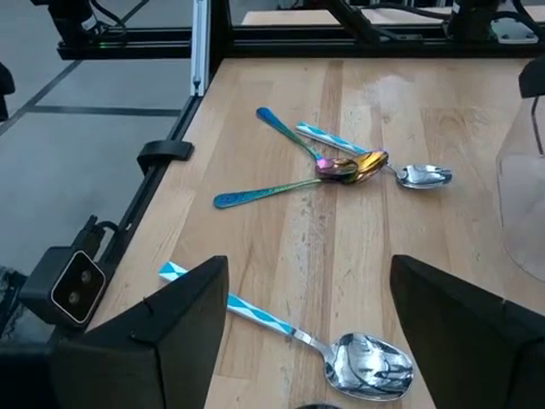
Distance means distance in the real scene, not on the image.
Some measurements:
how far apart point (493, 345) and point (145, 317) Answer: 62 mm
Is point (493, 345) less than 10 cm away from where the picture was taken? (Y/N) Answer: Y
